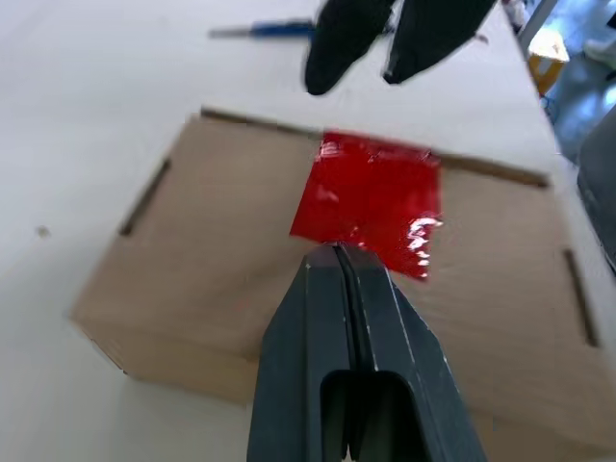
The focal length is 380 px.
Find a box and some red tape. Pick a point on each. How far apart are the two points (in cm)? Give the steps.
Box: at (222, 261), depth ~ 10.5 cm
Red tape: at (371, 197), depth ~ 12.2 cm
Difference in the image plane ~ 4.8 cm
Depth difference = 12.2 - 10.5 = 1.7 cm
Distance = sqrt(difference in the image plane**2 + depth difference**2) = sqrt(4.8**2 + 1.7**2) = 5.1 cm
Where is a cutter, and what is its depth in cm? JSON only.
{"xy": [262, 29], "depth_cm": 30.2}
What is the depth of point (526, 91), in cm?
28.6
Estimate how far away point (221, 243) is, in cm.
10.9
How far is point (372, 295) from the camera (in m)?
0.067
